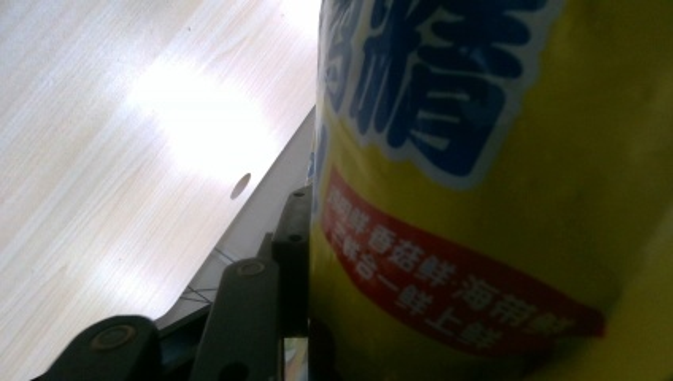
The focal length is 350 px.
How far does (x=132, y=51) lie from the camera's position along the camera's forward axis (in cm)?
21.7

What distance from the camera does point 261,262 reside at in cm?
8.4

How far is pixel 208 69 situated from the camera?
0.991ft

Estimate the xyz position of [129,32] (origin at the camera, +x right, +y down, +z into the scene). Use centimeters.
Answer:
(-12.4, -9.5, 20.6)

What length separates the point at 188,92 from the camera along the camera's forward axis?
0.297 meters

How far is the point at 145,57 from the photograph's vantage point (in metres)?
0.230

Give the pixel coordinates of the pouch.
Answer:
(492,199)

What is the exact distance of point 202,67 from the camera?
293 mm

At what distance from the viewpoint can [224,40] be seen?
297 millimetres

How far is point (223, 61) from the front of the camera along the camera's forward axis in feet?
1.029

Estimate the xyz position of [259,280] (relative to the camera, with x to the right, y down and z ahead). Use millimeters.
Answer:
(-17, 21, 79)
